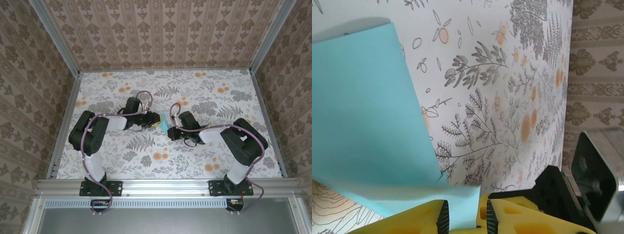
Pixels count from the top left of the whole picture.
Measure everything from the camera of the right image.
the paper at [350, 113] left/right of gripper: left
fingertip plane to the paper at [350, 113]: 2.0 centimeters
